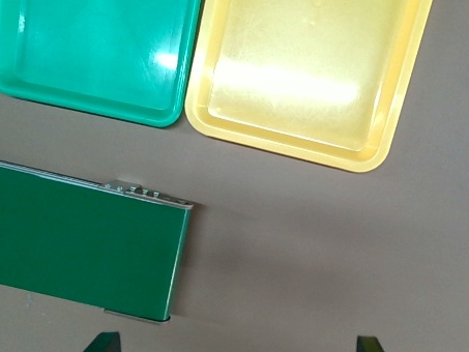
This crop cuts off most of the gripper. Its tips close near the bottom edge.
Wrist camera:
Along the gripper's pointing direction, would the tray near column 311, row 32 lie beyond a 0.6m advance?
No
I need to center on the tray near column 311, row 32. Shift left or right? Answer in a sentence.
Relative to my fingers, the tray near column 311, row 32 is on my right.
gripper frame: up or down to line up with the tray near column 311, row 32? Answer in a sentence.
In the gripper frame, pointing straight at the tray near column 311, row 32 requires the gripper to move up.
